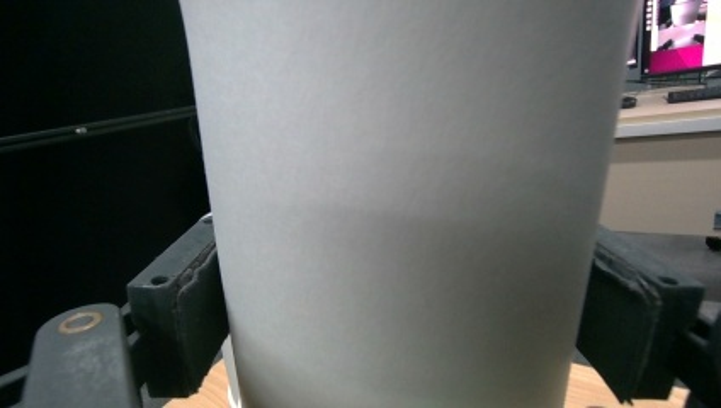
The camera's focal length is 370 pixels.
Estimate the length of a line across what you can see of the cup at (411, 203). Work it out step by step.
Real span ≈ 6.6 cm
Edges: (211, 203), (601, 203)
Span in pixels = 601 - 211 = 390 px
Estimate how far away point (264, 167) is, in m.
0.055
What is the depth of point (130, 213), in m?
1.271
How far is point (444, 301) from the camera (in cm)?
5.5
